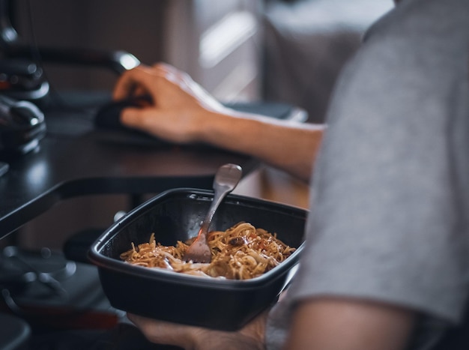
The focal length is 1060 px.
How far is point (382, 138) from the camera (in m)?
0.83
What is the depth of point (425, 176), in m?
0.83
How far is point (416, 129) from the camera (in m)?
0.83
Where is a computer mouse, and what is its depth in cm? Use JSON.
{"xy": [115, 112], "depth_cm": 140.2}
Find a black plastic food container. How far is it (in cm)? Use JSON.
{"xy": [193, 288], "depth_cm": 90.5}
